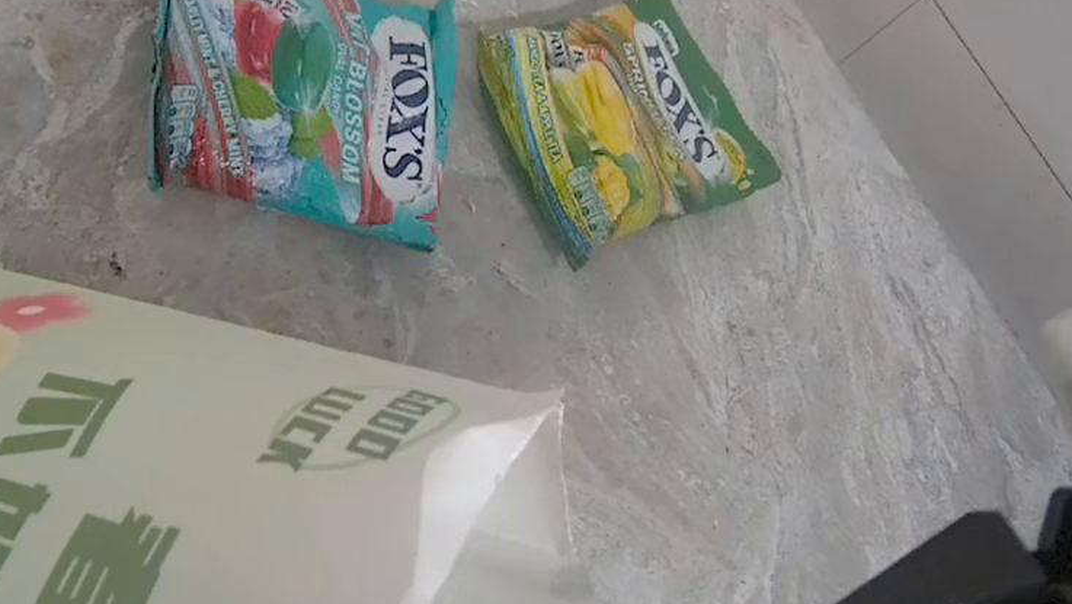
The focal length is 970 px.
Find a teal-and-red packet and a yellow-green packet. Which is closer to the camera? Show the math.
Teal-and-red packet: at (300, 102), depth: about 47.8 cm
Yellow-green packet: at (623, 124), depth: about 57.5 cm
Depths: 47.8 < 57.5
Closer: teal-and-red packet
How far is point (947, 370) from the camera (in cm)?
61.2
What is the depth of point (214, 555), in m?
0.134
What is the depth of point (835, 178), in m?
0.644
